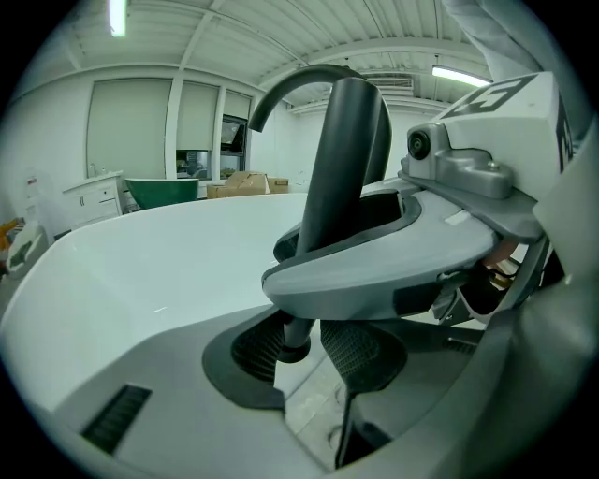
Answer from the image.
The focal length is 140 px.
(1) Find the depth of the point at (x=244, y=268). [m]
Solution: 0.84 m.
(2) What's the camera depth reading for the point at (x=319, y=104)? [m]
Solution: 2.79 m.
(3) is the camera less than 0.4 m away from the point at (x=205, y=216)
Solution: No.
(4) i need the depth for the point at (x=254, y=146)
[m]
Solution: 3.18 m.
